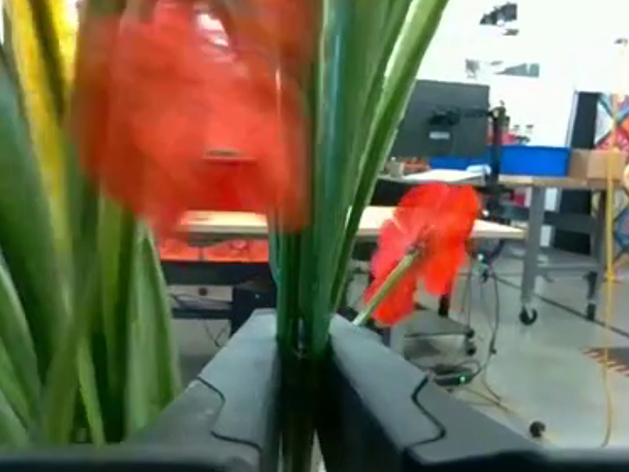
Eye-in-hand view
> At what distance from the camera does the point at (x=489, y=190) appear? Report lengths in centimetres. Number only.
316.3
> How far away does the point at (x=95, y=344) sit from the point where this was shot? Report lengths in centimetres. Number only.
9.8
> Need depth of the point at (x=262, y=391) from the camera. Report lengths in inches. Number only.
2.8
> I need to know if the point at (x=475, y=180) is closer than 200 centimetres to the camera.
No
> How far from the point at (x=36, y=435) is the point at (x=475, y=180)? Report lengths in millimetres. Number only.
3178
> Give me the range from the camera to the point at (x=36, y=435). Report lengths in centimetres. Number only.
9.5
